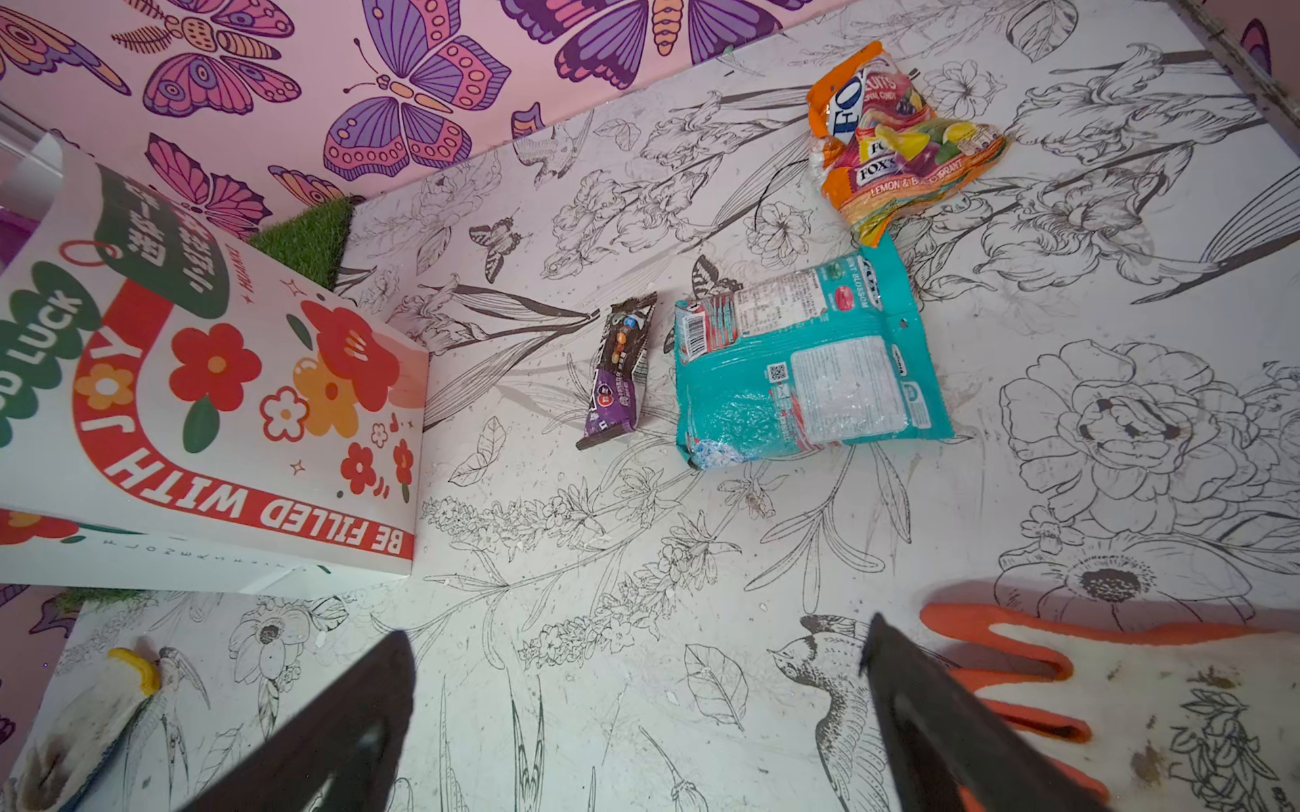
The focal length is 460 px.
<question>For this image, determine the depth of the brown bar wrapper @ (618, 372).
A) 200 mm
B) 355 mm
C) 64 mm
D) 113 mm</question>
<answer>B</answer>
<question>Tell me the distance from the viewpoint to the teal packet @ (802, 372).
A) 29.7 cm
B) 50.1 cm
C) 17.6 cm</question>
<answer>A</answer>
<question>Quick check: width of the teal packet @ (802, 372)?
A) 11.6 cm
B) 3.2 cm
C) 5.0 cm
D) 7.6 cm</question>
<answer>A</answer>
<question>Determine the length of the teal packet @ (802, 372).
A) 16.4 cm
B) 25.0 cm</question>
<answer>A</answer>
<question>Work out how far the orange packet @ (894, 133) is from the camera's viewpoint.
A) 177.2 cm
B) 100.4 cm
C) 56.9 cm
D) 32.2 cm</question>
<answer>D</answer>
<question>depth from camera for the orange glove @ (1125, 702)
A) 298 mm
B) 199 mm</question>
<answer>B</answer>
